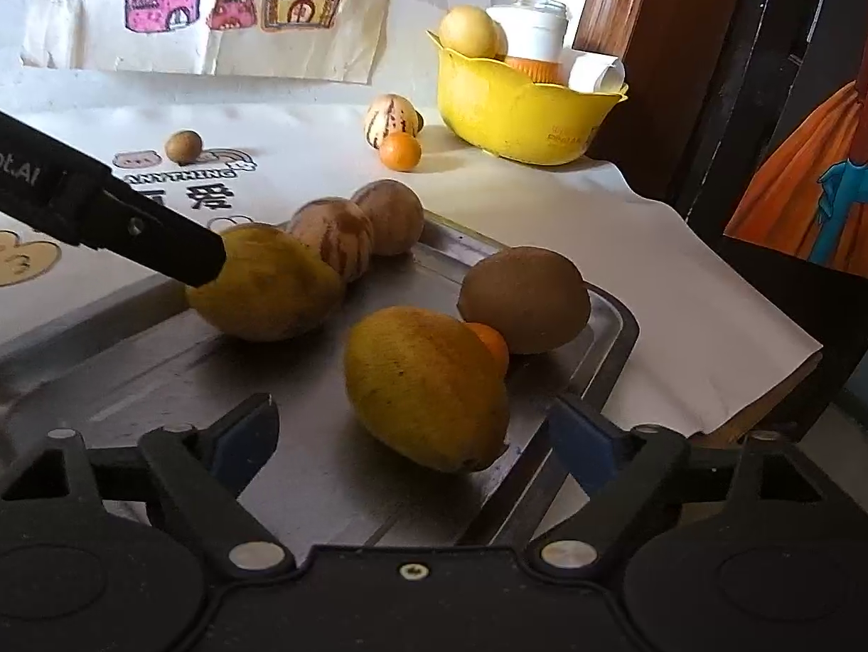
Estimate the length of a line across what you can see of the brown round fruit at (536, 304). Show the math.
Physical size: about 6.0 cm
Edges: (478, 262), (578, 334)
Size in the image = sqrt((578 - 478)^2 + (334 - 262)^2) = 123 px
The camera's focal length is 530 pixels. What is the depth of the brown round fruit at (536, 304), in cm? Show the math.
Depth = focal length * physical size / size in the image = 530 * 6.0 / 123 = 25.9 cm
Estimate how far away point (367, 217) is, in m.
0.284
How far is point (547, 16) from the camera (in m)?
0.454
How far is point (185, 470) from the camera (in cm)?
7.5
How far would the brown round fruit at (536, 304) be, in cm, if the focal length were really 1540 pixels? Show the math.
Depth = focal length * physical size / size in the image = 1540 * 6.0 / 123 = 75.1 cm
